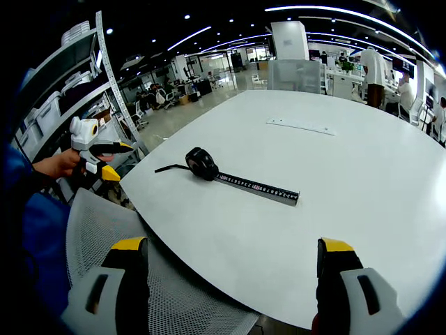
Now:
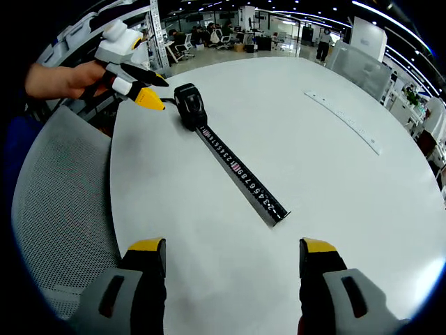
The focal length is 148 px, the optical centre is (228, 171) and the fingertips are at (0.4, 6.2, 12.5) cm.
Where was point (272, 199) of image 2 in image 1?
[286, 192]
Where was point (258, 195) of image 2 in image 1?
[278, 194]
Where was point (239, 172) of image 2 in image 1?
[260, 189]
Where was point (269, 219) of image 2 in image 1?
[291, 202]
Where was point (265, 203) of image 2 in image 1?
[284, 196]
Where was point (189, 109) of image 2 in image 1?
[206, 166]
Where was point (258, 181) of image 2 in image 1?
[273, 187]
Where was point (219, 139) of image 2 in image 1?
[235, 176]
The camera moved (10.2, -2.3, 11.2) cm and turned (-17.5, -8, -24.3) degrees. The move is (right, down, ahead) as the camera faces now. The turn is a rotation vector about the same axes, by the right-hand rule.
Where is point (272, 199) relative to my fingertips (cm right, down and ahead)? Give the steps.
In image 1: (286, 192)
Lens distortion: too large to triangulate
Depth by eye ≈ 18.4 cm
Right of the camera ≈ 5.6 cm
Down from the camera ≈ 3.7 cm
From the fingertips = (right, down, depth) − fingertips = (5.6, 3.7, 18.4) − (0.4, 6.2, 12.5) = (5.2, -2.5, 5.9) cm
If I closed now, would that point be between the fingertips? no
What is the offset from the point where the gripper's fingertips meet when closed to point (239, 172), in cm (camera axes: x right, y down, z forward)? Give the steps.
In image 1: (260, 189)
Lens distortion: small
Without the rotation = (260, 189) rotated by (17.5, 8, 24.3) degrees = (281, 161)
Parallax in x = 281 − 239 = 42 px
Pixels from centre = 281 − 228 = 53 px
Depth = (focal length × move right − pixels from centre × move ahead) / parallax = (148 × 10.2 − 53 × 11.2) / 42 = (1509.6 − 593.6) / 42 = 916 / 42 = 21.8 cm
Right of the camera = (x − centre x) × depth / focal length = (239 − 228) × 21.8 / 148 = 1.6 cm
Down from the camera = (y − centre y) × depth / focal length = (172 − 171) × 21.8 / 148 = 0.1 cm
From the fingertips = (right, down, depth) − fingertips = (1.6, 0.1, 21.8) − (0.4, 6.2, 12.5) = (1.2, -6.1, 9.3) cm
If I closed now, would that point be between the fingertips? no
